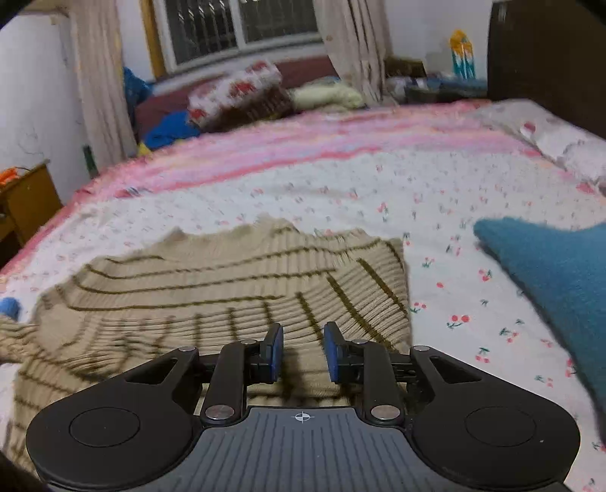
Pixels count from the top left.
distance from camera to the surface at (386, 39) (meters): 1.544
small sweater position in the image: (235, 287)
the surface at (221, 62) z distance from camera (meters): 1.692
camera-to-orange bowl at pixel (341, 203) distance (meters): Not in this picture.
depth to the flowered pillow at pixel (235, 91) (meters): 1.325
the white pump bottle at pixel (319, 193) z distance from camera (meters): Not in the image.
